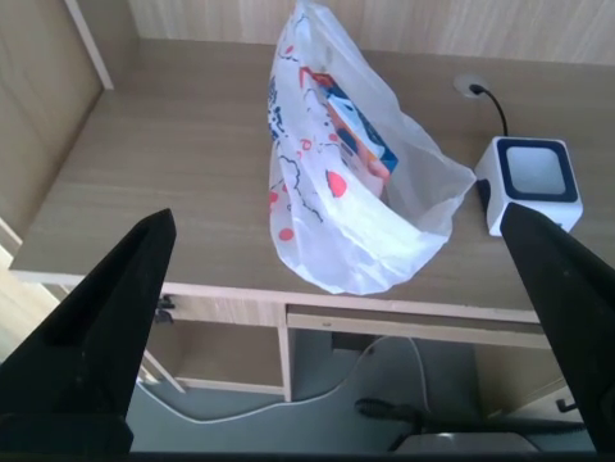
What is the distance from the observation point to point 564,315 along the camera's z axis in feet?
0.331

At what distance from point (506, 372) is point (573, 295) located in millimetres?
1005

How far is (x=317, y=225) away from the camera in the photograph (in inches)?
18.26

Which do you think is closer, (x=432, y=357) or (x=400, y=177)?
(x=400, y=177)

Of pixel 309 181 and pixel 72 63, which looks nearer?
pixel 309 181

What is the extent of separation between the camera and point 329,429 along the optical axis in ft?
3.409

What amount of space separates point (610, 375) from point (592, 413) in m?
0.012

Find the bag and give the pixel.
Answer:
(350, 167)

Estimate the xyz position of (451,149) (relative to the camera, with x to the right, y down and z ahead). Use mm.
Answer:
(207, -117, 617)

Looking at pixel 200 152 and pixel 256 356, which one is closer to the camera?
pixel 200 152

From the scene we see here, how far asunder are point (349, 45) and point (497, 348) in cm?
81.2

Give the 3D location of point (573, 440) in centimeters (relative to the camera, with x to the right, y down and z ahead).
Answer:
(67.5, 53.3, 107.8)

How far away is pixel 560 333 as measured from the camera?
102 millimetres

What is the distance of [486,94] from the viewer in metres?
0.687

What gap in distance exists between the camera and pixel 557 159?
52.3 centimetres

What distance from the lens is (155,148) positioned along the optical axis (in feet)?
1.944

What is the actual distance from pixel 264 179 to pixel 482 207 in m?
0.285

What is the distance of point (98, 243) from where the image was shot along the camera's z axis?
1.635 ft
